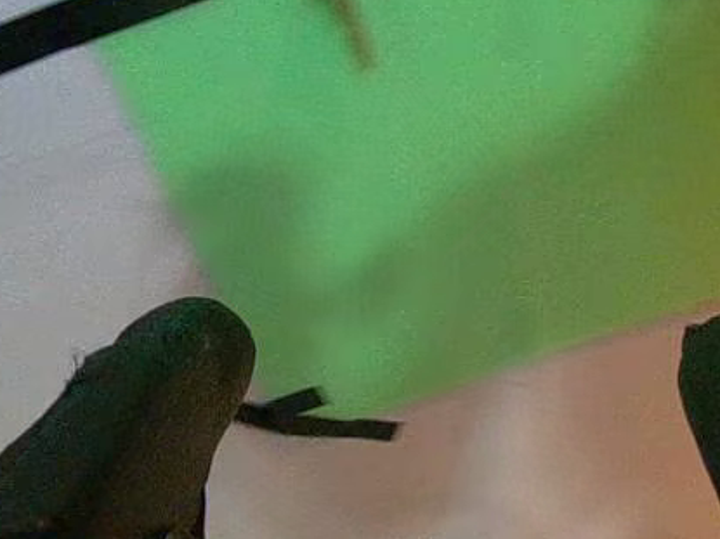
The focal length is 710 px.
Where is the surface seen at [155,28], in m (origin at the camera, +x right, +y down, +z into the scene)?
(-0.079, -0.094, 0.282)

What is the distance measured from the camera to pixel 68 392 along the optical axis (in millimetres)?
78

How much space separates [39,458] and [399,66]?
0.271 metres

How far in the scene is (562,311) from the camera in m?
0.417

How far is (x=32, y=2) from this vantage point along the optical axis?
0.881ft

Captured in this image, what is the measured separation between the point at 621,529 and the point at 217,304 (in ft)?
1.914

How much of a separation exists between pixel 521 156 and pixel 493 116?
0.093ft

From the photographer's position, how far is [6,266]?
0.325m

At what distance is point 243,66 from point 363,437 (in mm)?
241

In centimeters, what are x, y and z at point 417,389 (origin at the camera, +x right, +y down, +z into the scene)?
(3.5, 7.2, 42.5)

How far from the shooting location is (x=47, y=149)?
0.985 ft

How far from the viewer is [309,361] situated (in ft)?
1.290

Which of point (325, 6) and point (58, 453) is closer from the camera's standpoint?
point (58, 453)

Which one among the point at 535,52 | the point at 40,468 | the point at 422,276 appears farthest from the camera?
the point at 422,276

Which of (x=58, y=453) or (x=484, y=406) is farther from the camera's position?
(x=484, y=406)

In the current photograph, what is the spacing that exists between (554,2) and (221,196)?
17.2 cm

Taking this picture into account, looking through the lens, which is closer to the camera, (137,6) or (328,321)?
(137,6)

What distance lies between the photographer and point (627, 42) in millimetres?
329

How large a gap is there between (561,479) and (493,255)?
22.6cm

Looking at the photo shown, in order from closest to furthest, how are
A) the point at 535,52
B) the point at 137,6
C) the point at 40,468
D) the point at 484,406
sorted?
the point at 40,468 < the point at 137,6 < the point at 535,52 < the point at 484,406

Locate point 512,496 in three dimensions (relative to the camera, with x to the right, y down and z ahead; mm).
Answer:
(113, 169, 516)

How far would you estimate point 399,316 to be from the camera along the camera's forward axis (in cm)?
39.0

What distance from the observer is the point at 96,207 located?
0.319 metres
